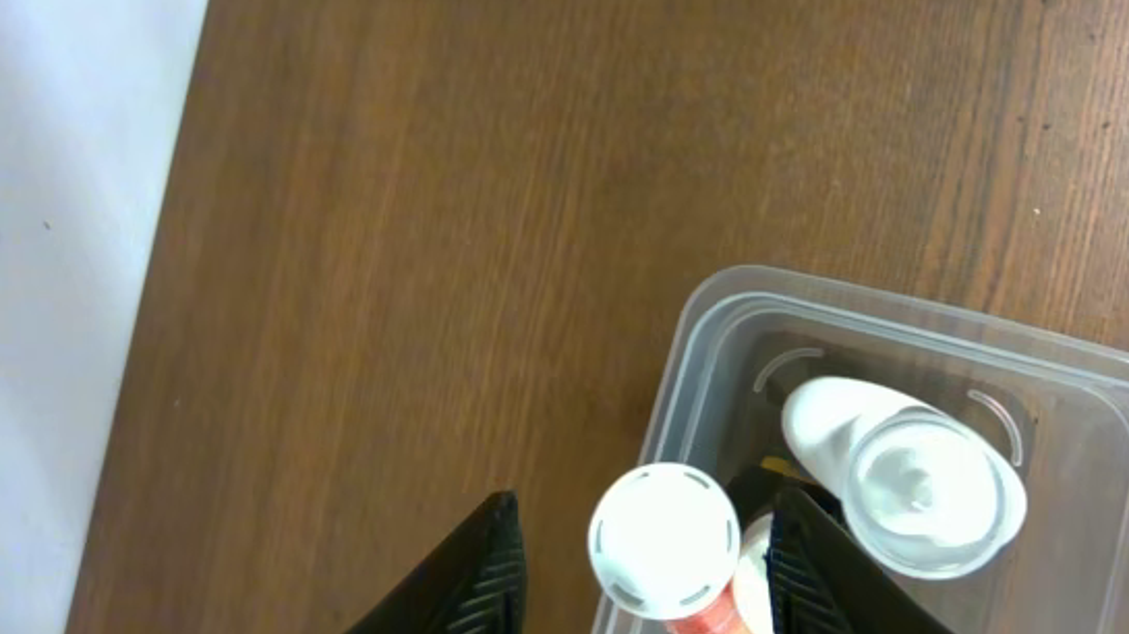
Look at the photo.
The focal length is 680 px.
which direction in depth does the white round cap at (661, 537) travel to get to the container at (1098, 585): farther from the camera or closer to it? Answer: farther
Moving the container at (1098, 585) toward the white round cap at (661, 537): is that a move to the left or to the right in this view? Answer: left
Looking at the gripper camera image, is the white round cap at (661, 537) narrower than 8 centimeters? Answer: yes
